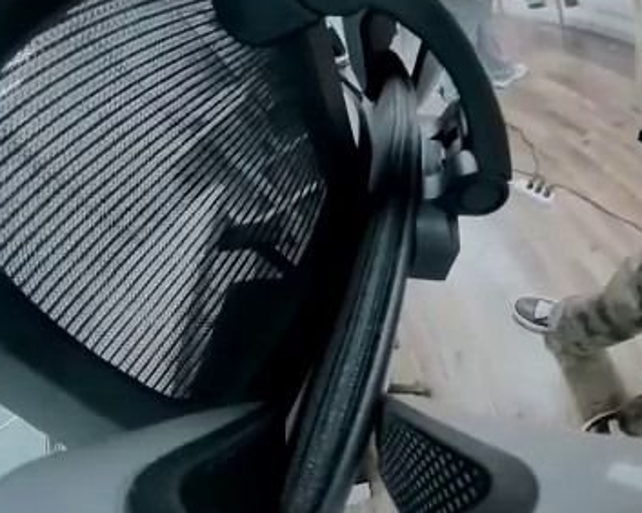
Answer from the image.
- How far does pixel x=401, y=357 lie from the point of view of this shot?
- 946 mm.
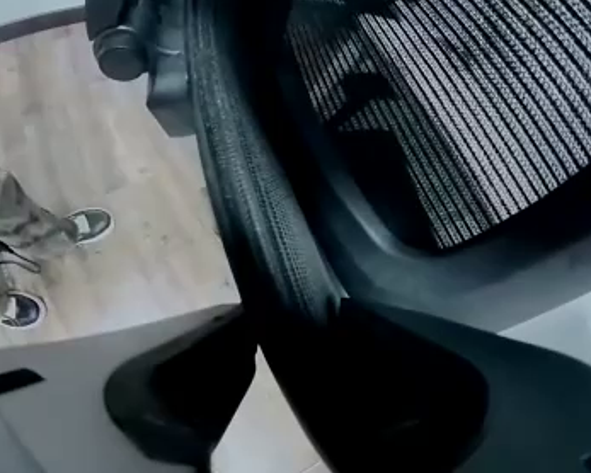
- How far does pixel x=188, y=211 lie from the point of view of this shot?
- 938 mm.
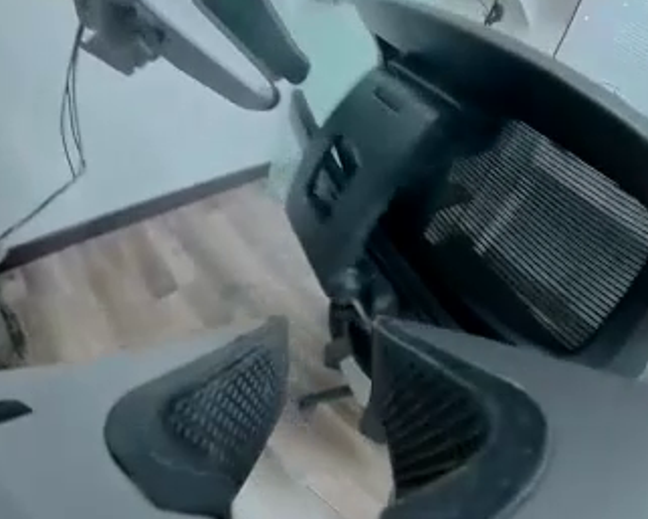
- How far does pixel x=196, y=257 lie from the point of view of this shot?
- 1222 mm.
